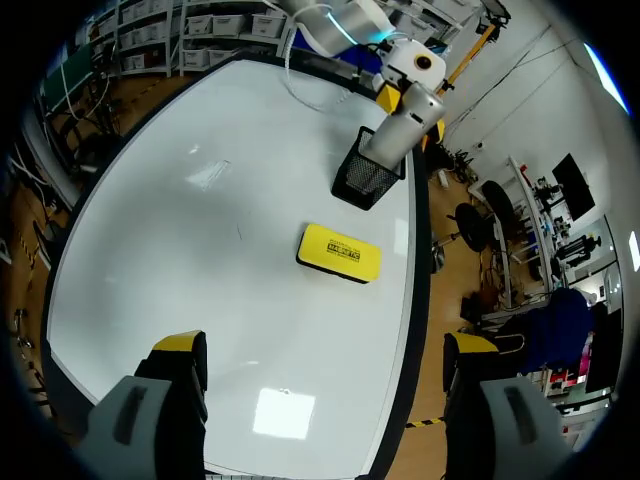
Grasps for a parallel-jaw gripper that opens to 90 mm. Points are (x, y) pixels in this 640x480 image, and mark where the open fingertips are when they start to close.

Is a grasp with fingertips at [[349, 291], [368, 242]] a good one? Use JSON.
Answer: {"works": true}

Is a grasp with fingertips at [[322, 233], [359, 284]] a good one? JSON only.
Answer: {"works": false, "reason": "too_narrow"}

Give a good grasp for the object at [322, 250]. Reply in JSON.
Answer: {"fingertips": [[339, 229], [341, 290]]}

